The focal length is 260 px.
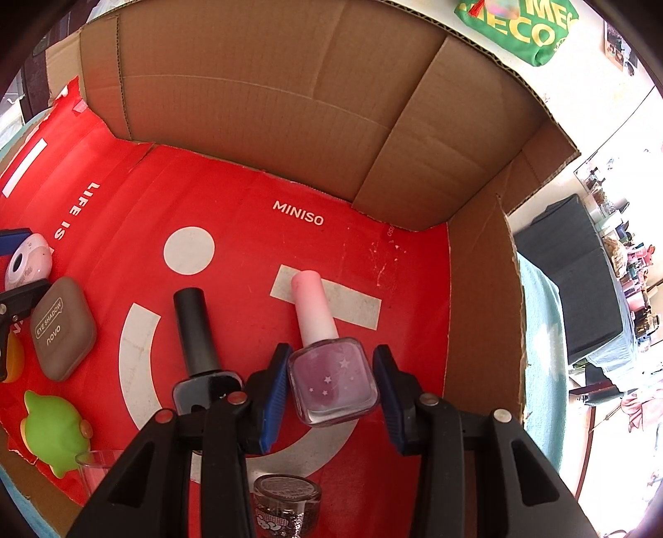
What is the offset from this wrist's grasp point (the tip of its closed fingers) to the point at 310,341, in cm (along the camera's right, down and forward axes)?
(-1.1, -1.1, -1.4)

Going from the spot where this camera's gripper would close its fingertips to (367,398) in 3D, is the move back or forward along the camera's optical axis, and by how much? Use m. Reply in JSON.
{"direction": "back", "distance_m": 0.039}

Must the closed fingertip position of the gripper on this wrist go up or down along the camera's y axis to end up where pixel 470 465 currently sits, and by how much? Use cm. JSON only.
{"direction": "down", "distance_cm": 3.5}

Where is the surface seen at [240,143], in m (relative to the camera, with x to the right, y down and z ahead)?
(-0.063, -0.099, 0.147)

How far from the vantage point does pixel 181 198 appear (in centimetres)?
13.9

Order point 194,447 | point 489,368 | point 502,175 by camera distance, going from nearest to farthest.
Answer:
point 194,447 < point 489,368 < point 502,175

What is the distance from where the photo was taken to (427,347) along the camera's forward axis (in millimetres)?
134

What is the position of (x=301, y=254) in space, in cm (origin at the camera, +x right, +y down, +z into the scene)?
(-1.8, -2.0, 15.3)

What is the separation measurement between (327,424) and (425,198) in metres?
0.144

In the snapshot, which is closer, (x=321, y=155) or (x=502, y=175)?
(x=502, y=175)

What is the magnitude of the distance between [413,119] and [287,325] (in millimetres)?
131

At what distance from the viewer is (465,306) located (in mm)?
122

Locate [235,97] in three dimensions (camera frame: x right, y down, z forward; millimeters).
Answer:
(-60, -117, 115)

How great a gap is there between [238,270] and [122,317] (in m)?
0.074

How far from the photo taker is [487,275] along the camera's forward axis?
0.113m

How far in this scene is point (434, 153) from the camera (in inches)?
4.79

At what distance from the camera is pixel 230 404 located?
0.237 feet

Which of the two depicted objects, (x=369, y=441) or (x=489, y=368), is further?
(x=369, y=441)

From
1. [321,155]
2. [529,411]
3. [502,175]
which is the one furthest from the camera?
[529,411]

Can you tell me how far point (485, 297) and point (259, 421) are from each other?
112 millimetres

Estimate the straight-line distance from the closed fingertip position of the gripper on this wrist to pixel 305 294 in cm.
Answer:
3.6

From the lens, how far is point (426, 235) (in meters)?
0.175

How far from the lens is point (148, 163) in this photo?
0.447ft

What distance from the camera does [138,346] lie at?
10.0 cm

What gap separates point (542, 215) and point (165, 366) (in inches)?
54.78

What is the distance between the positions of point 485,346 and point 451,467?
0.222 feet

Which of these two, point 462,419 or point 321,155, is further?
point 321,155
